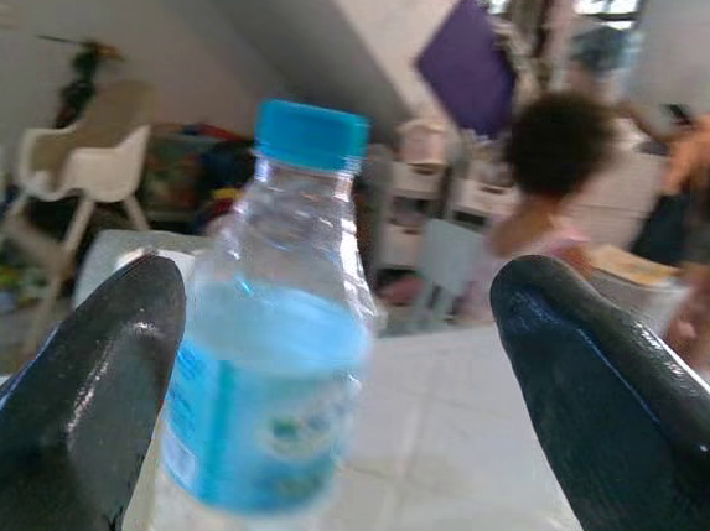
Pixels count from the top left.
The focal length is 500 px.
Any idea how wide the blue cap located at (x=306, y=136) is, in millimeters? approximately 17 mm
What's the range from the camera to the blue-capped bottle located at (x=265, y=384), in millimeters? approximately 137 mm
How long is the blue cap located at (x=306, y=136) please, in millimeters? approximately 33 mm
